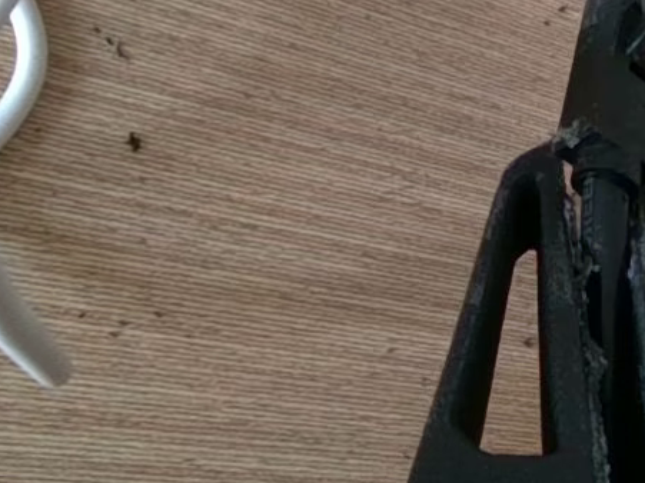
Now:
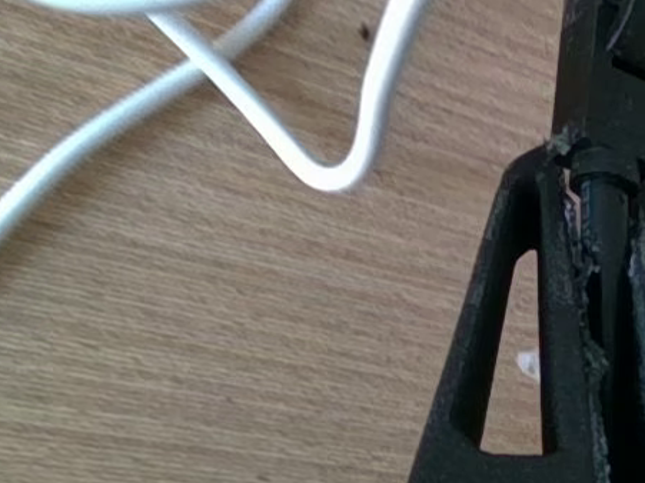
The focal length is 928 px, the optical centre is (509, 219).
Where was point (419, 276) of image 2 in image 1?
[216, 433]
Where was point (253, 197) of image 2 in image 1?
out of view
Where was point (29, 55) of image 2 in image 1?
out of view
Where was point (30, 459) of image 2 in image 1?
out of view
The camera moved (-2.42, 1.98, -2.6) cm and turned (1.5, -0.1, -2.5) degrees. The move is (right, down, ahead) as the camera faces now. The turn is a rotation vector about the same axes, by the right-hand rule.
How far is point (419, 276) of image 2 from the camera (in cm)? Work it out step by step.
Match in image 1: (216, 433)
Lens distortion: small
Without the rotation = (216, 433) rotated by (-1.5, 0.1, 2.5) degrees = (206, 446)
Parallax in x = 206 - 419 = -213 px
Pixels from centre = 206 - 509 = -303 px
Depth = (focal length · move right - pixels from centre · move ahead) / parallax = (928 · (-2.42) - (-303) · (-2.6)) / (-213) = (-2245.76 - 787.8) / (-213) = -3033.56 / (-213) = 14.2 cm
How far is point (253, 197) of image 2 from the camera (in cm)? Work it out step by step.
Match in image 1: out of view, so can't triangulate
Depth by eye ≈ 13.0 cm
